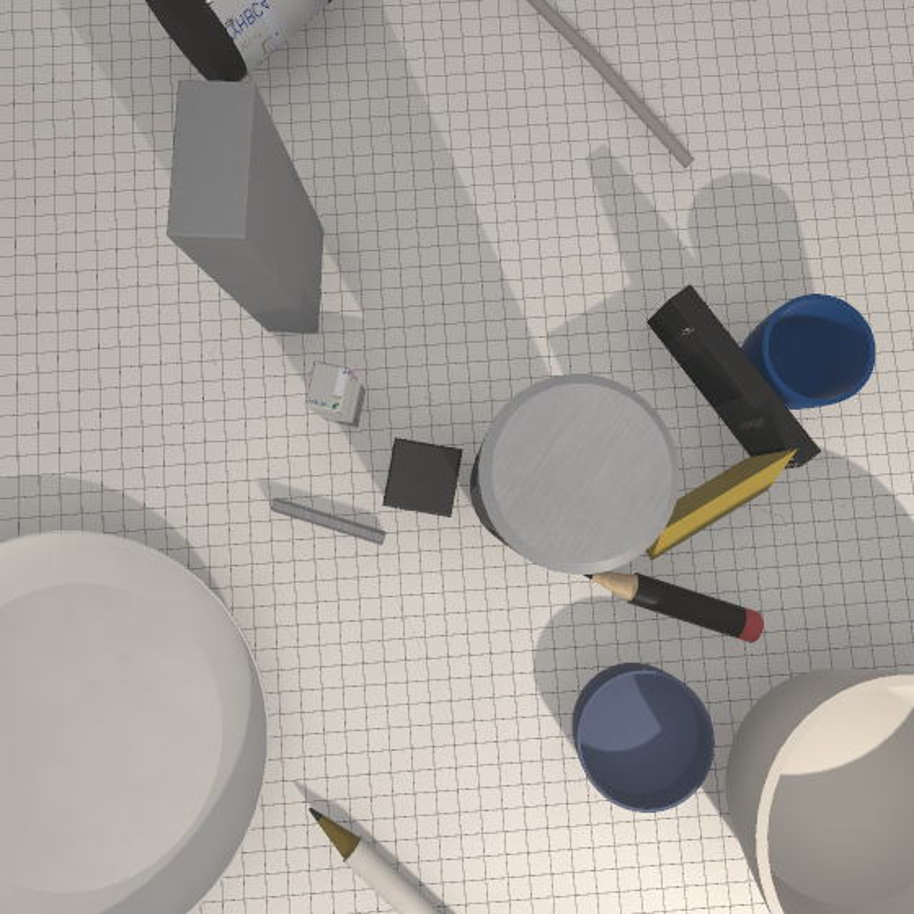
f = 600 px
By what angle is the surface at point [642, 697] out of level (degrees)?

Approximately 0 deg

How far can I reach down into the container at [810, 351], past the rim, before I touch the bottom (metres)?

Approximately 0.030 m

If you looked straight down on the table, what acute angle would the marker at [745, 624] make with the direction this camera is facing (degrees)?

Approximately 75 deg

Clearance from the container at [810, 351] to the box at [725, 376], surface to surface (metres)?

Approximately 0.005 m

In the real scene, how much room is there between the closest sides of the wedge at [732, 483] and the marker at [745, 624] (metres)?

Approximately 0.010 m

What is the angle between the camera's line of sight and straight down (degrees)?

Approximately 5 deg

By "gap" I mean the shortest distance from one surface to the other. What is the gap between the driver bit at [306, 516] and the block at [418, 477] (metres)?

Approximately 0.013 m

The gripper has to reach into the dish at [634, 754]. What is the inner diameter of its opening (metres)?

Approximately 0.062 m

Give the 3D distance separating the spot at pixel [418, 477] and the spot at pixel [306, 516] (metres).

Approximately 0.067 m

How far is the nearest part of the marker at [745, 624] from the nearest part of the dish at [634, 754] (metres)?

Approximately 0.026 m

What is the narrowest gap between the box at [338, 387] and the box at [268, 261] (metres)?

Approximately 0.029 m

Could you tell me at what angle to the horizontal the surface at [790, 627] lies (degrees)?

Approximately 0 deg

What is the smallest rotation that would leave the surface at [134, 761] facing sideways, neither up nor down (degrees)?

Approximately 90 deg

